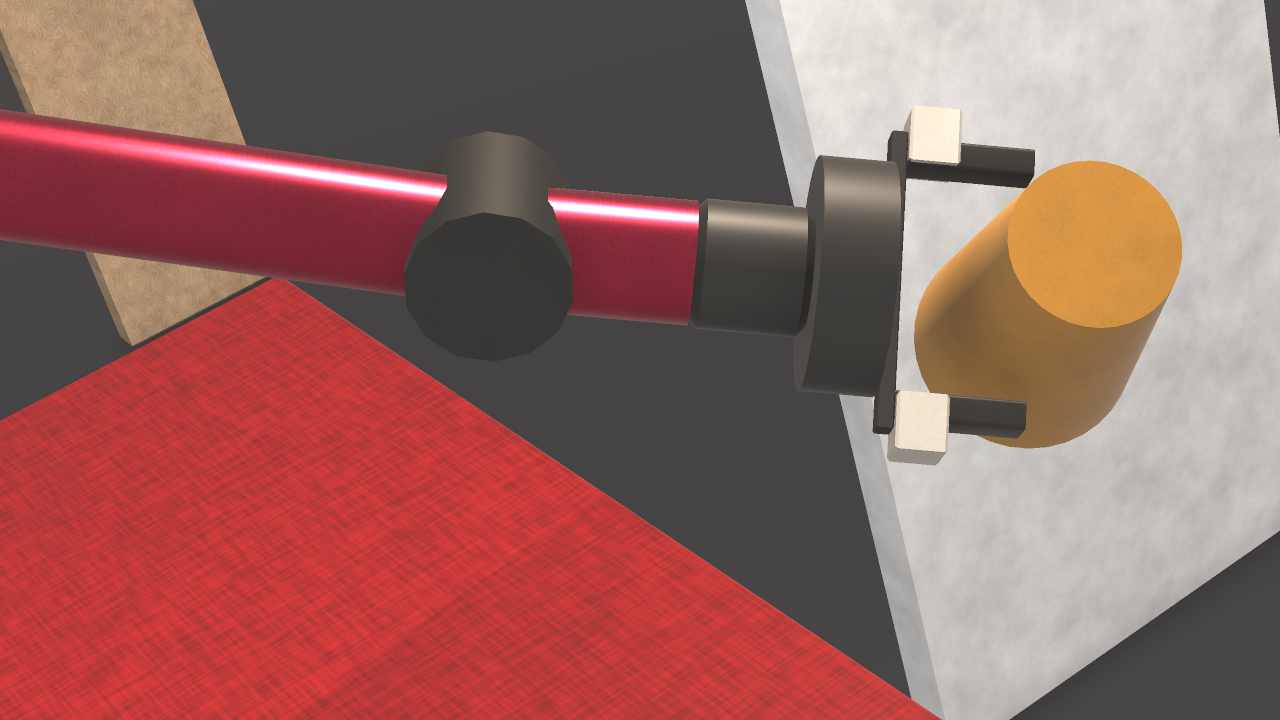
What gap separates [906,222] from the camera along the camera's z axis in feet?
7.148

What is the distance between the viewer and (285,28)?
468.2 cm

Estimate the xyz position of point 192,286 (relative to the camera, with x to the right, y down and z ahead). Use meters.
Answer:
(-0.698, -0.115, 3.709)

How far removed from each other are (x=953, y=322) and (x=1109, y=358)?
2.43 inches

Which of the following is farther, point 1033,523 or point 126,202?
point 1033,523

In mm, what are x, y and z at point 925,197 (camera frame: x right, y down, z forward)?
(262, -149, 2182)

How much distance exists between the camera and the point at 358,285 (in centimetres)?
80.5

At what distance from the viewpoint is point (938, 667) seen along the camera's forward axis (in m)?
2.397

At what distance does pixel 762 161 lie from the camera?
12.149ft

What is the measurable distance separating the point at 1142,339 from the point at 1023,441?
81mm

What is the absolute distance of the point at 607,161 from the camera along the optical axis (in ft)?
12.583

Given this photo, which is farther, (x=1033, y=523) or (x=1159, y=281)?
(x=1033, y=523)

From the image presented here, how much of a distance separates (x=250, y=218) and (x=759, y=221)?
17.0 centimetres

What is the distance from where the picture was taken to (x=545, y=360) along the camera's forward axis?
3.349 meters

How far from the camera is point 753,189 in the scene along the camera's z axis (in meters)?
3.632

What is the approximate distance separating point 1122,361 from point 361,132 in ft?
11.324

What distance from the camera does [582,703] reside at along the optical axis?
124.7 centimetres

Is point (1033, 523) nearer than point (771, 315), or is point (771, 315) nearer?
point (771, 315)

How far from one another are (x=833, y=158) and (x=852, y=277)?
2.01 inches

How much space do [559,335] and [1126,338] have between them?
2.636 meters

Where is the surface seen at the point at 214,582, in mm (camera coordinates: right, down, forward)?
(-256, 134, 1429)
